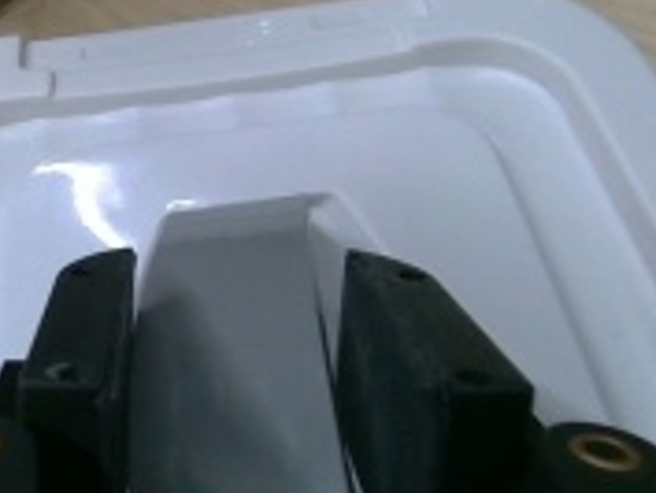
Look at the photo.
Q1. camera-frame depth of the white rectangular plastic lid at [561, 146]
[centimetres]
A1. 17.4 cm

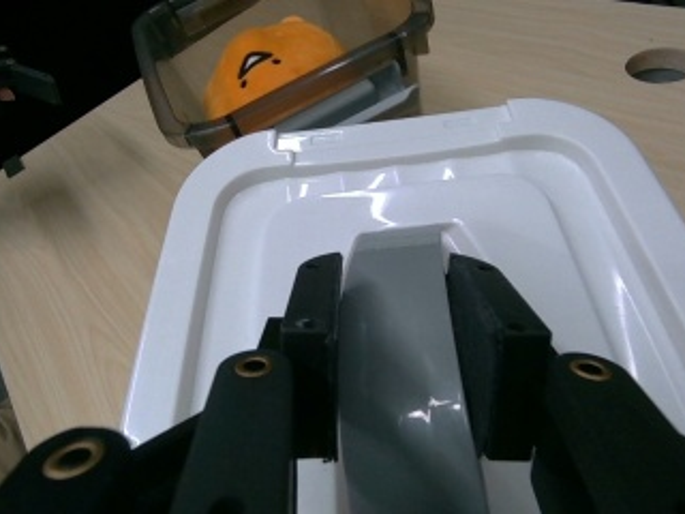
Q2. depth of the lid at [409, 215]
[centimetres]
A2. 15.5 cm

